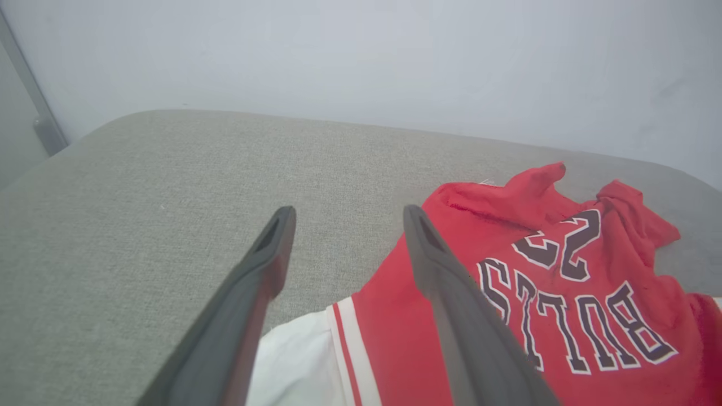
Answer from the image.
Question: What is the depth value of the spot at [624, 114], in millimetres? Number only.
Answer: 639

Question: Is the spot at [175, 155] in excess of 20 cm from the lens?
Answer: yes

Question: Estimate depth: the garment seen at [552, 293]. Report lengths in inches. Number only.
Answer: 8.8

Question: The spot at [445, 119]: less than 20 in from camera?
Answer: no

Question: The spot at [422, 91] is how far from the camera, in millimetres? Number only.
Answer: 606

